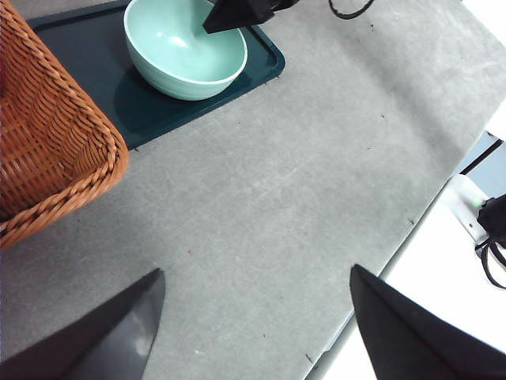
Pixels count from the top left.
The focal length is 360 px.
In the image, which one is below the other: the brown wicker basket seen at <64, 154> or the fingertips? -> the fingertips
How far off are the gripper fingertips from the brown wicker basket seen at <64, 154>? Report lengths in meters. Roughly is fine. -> 0.24
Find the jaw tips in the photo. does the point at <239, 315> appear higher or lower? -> lower
